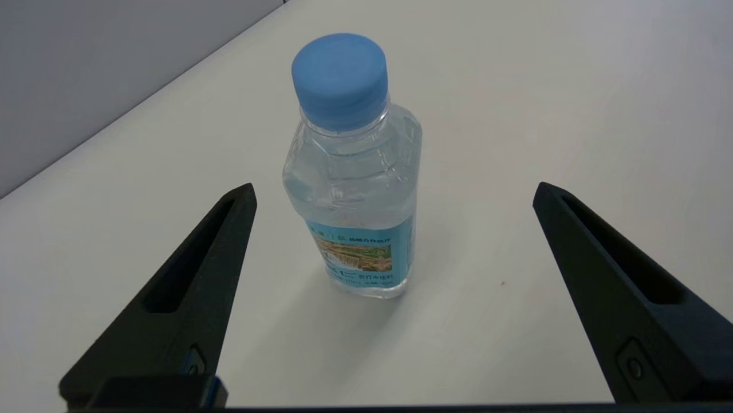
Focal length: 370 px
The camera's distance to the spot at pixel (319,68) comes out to thirteen centimetres.
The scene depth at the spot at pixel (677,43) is thirty-seven centimetres.
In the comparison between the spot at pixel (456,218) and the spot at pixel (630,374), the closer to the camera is the spot at pixel (630,374).
